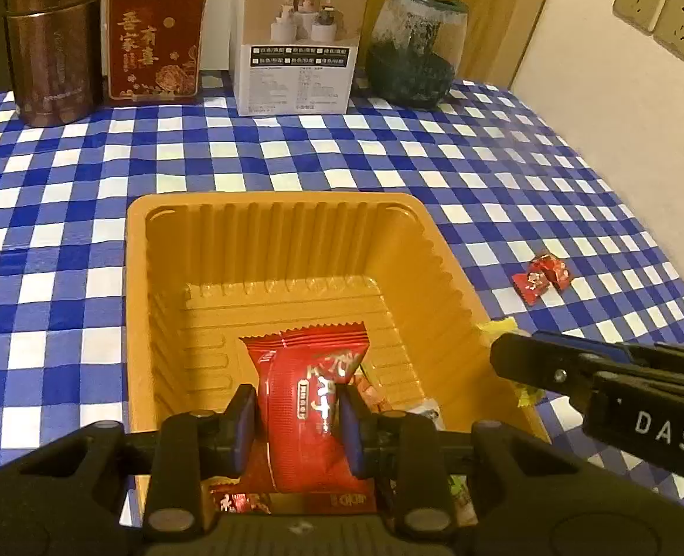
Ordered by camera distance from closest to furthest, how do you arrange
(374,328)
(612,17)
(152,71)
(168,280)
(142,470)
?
(142,470)
(168,280)
(374,328)
(152,71)
(612,17)

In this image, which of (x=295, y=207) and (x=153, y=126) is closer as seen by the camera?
(x=295, y=207)

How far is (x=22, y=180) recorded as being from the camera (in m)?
0.332

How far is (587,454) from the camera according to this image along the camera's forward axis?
284 millimetres

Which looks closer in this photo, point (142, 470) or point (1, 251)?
point (142, 470)

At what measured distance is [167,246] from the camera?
0.899 ft

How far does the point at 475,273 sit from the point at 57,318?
13.64 inches

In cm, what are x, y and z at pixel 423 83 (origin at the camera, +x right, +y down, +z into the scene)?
(11.4, -26.1, 54.3)

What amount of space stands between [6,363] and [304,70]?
0.418 meters

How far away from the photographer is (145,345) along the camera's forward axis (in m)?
0.198

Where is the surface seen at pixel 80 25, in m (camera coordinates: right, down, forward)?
(-0.268, -0.272, 0.343)

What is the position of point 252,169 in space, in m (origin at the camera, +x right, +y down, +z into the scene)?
(-0.088, -0.108, 0.417)

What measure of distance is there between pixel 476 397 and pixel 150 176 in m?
0.335

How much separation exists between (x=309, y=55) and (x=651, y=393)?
46.3 centimetres

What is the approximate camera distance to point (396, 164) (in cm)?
47.3

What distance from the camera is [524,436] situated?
0.087m

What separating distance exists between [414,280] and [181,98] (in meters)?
0.353

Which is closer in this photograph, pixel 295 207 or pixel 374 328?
pixel 295 207

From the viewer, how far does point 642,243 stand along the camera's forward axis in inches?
20.06

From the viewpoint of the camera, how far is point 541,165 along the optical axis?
56.7cm

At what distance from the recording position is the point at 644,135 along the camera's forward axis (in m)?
0.513

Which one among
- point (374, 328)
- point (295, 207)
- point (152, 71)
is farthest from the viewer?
point (152, 71)

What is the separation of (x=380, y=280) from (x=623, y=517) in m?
0.305
